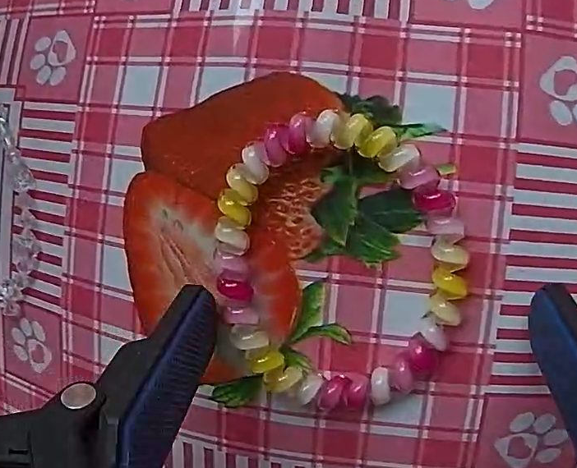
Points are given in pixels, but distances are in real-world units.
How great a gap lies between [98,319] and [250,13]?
10.1cm

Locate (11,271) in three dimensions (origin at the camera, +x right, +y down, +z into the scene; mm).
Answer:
(-97, 16, 157)

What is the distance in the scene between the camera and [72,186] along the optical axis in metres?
0.148

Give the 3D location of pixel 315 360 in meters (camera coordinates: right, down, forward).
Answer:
(0.006, 0.034, 0.131)

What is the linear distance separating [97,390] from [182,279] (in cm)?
5.7

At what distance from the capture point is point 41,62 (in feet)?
0.489

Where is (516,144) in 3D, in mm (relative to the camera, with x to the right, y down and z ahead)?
(56, -22, 115)

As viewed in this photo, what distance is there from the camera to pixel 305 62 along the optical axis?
12.6cm

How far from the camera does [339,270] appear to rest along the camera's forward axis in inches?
5.03

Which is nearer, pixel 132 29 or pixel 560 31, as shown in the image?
pixel 560 31

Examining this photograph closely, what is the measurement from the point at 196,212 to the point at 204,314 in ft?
0.100

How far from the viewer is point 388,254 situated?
12.5 centimetres

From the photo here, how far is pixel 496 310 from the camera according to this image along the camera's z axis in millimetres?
119

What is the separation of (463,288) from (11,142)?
5.86 inches

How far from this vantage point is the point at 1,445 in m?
0.073

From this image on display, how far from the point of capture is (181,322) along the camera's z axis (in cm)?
10.7

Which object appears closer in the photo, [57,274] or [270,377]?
[270,377]

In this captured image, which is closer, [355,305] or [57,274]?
[355,305]

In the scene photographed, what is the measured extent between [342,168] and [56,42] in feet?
0.344

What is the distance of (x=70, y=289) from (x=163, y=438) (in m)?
0.079

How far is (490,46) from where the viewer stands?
0.114m
